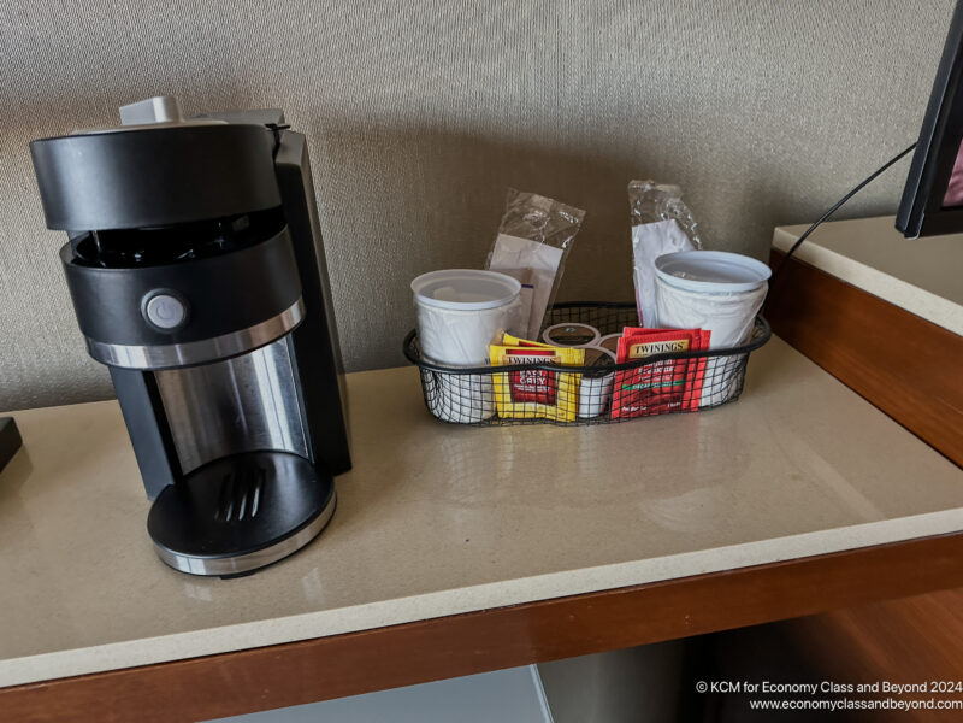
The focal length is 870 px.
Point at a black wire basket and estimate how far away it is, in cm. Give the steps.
Position in the image: (585, 382)
Edge pixels: (423, 389), (744, 368)
Size in the image = sqrt((744 - 423)^2 + (389 - 368)^2) = 322 px
Actual size ≈ 24.6 cm
Distance = focal length * actual size / size in the image = 870 * 24.6 / 322 = 66.5 cm
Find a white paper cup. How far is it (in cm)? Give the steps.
Position in the image: (712, 307)
Edge pixels: (701, 251), (731, 397)
Size in the image = sqrt((731 - 701)^2 + (397 - 251)^2) = 149 px
Actual size ≈ 11.2 cm
Distance = focal length * actual size / size in the image = 870 * 11.2 / 149 = 65.4 cm
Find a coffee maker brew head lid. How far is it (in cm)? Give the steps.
Position in the image: (155, 170)
Edge pixels: (37, 180), (273, 163)
Size in the image = sqrt((273 - 37)^2 + (180 - 163)^2) = 237 px
Actual size ≈ 11.9 cm
Distance = focal length * actual size / size in the image = 870 * 11.9 / 237 = 43.7 cm
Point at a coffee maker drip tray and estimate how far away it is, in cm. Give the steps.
Position in the image: (241, 512)
Edge pixels: (152, 539), (332, 486)
Size in the image = sqrt((332 - 152)^2 + (539 - 486)^2) = 188 px
Actual size ≈ 12.3 cm
Distance = focal length * actual size / size in the image = 870 * 12.3 / 188 = 56.9 cm
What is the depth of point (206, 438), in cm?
61.8
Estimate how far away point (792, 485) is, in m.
0.593
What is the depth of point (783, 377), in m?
0.735
